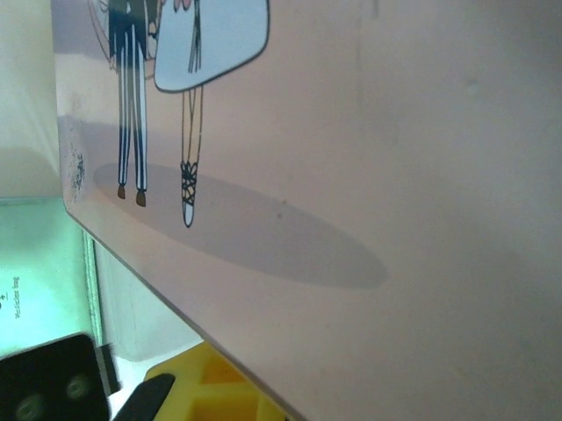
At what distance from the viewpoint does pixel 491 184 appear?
0.033 m

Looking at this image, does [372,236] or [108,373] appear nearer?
[372,236]

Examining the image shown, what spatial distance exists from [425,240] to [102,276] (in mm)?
536

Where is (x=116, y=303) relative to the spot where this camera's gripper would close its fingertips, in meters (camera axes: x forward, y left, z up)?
(0.351, 0.213, -0.088)

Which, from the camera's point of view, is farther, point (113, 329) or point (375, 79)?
point (113, 329)

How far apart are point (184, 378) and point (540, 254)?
0.188ft

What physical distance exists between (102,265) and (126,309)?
0.115m

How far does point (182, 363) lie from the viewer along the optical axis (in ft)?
0.218

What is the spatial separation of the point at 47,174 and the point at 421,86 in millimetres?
636

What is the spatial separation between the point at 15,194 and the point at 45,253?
123 millimetres

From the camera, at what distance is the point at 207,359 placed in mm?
68

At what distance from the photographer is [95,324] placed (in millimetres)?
490

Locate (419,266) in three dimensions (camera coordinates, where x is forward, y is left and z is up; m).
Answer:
(0.038, -0.015, -0.006)

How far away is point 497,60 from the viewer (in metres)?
0.033

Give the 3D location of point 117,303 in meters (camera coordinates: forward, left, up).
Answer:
(0.441, 0.208, -0.120)

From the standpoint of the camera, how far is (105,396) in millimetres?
151

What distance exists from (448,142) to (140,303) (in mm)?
377

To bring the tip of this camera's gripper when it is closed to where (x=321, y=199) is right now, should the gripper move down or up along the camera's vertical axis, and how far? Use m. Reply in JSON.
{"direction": "up", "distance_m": 0.035}

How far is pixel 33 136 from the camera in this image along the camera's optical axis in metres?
0.549

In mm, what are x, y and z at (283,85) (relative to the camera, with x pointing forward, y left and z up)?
(50, -1, 18)

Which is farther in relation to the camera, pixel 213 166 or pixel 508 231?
pixel 213 166

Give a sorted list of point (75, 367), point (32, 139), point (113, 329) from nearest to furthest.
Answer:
point (75, 367) → point (113, 329) → point (32, 139)

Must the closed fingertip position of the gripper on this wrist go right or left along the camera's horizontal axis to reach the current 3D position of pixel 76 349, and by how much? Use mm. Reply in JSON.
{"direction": "left", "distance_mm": 89}

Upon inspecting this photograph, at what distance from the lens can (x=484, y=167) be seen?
34mm

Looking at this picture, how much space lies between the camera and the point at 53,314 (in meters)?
0.457

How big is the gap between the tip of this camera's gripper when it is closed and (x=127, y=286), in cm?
35.1

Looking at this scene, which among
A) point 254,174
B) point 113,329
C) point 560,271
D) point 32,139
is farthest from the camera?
point 32,139
